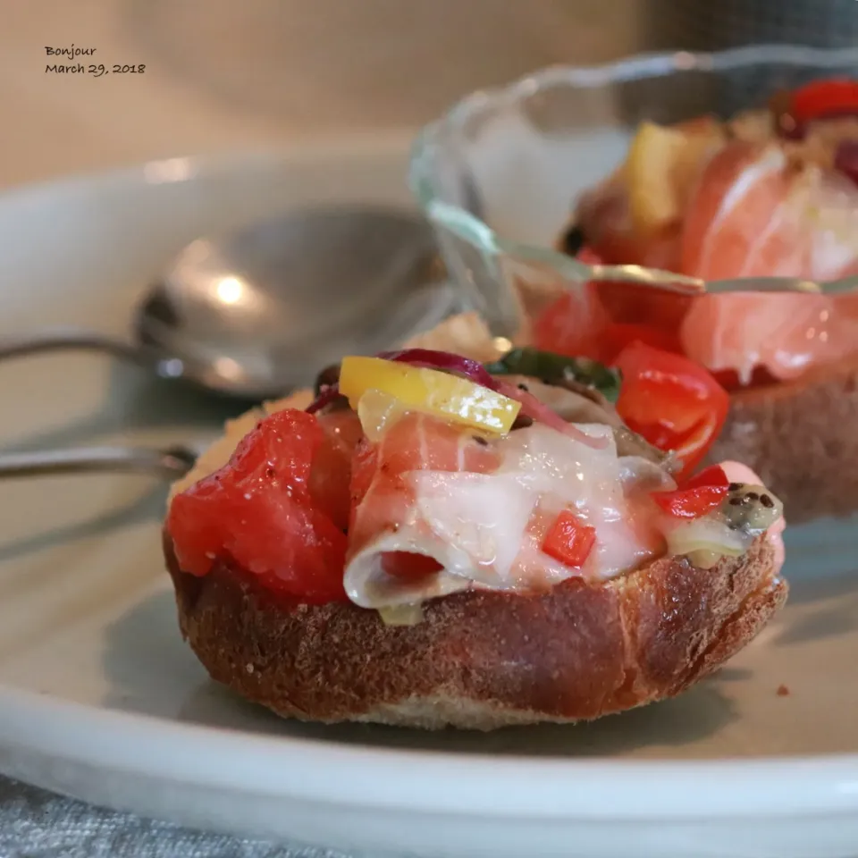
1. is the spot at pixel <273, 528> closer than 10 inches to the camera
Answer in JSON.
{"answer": true}
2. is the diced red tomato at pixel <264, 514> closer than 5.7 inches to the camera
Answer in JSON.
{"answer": false}
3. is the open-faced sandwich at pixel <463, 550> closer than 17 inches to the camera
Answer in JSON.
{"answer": true}
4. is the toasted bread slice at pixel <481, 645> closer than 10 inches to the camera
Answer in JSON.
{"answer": true}
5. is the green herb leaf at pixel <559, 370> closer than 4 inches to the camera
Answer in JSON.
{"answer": false}
